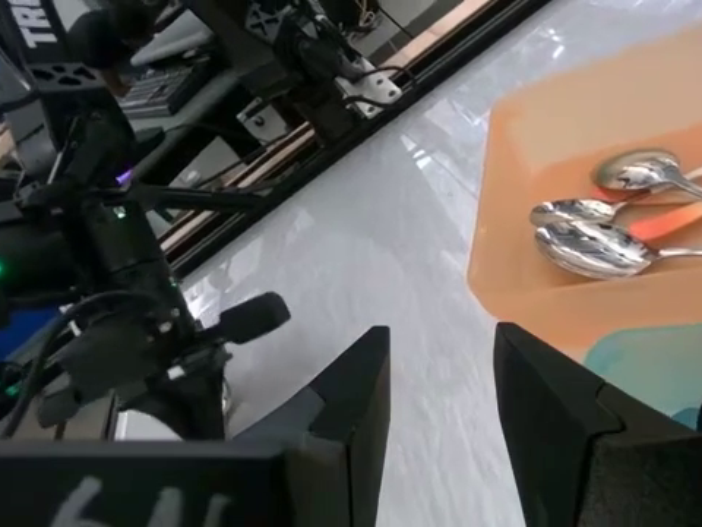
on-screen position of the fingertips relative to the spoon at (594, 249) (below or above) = below
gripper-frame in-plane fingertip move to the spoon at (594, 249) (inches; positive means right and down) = [4.3, 1.3]
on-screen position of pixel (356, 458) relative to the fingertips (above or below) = below
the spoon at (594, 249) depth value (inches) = 11.2
